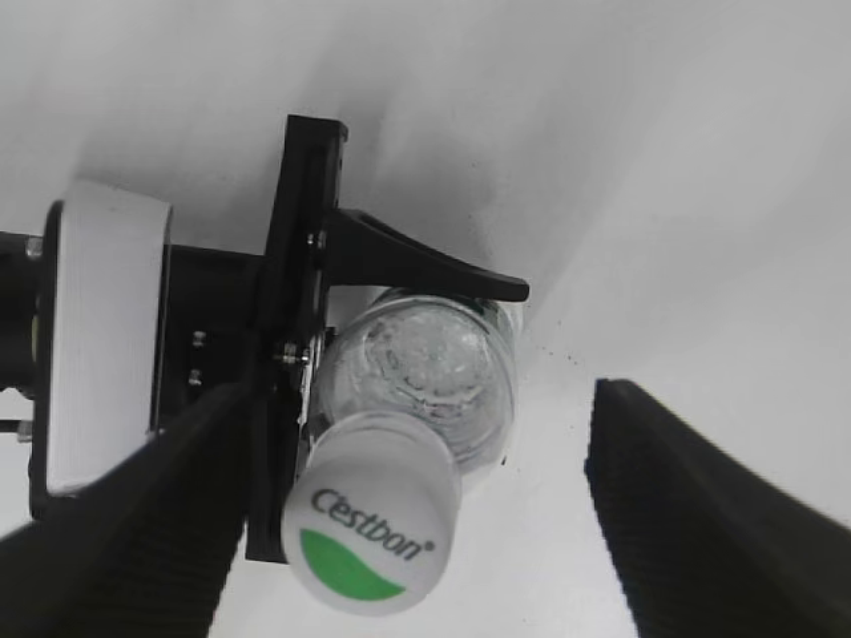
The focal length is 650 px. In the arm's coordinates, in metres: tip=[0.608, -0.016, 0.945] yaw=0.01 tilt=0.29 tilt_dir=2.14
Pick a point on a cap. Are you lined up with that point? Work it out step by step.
Cap: at (371, 529)
Where the gripper would land: (455, 341)
Gap right in the picture ≈ -0.008 m
Gap up in the picture ≈ -0.016 m
Picture right, in the arm's axes = (cos(yaw), sin(yaw)) = (cos(0.01), sin(0.01)) = (1.000, 0.010)
Picture up, in the arm's axes = (-sin(yaw), cos(yaw)) = (-0.010, 1.000)
Move = gap right × picture right + gap up × picture up = -0.008 × (1.000, 0.010) + (-0.016) × (-0.010, 1.000) = (-0.008, -0.016) m
Goal = tip + move = (0.608, -0.016) + (-0.008, -0.016) = (0.600, -0.032) m
Length of the move = √((-0.008)² + (-0.016)²) = 0.018 m
Lined up (within 0.02 m)? 0.018 < 0.02, so yes
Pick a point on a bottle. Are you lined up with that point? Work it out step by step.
Bottle: at (427, 372)
Where the gripper would land: (455, 341)
Gap right in the picture ≈ -0.007 m
Gap up in the picture ≈ -0.008 m
Picture right, in the arm's axes = (cos(yaw), sin(yaw)) = (cos(0.01), sin(0.01)) = (1.000, 0.010)
Picture up, in the arm's axes = (-sin(yaw), cos(yaw)) = (-0.010, 1.000)
Move = gap right × picture right + gap up × picture up = -0.007 × (1.000, 0.010) + (-0.008) × (-0.010, 1.000) = (-0.007, -0.008) m
Goal = tip + move = (0.608, -0.016) + (-0.007, -0.008) = (0.601, -0.024) m
Length of the move = √((-0.007)² + (-0.008)²) = 0.011 m
Lined up (within 0.02 m)? 0.011 < 0.02, so yes
